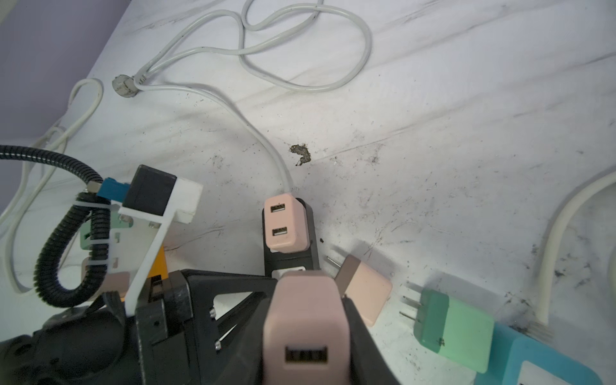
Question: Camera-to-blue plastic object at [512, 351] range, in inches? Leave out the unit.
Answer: 6.0

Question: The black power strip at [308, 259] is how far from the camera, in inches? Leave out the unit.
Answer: 8.0

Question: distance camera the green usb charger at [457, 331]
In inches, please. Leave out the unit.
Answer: 6.5

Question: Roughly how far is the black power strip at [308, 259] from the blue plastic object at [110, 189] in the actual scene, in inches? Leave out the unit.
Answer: 6.3

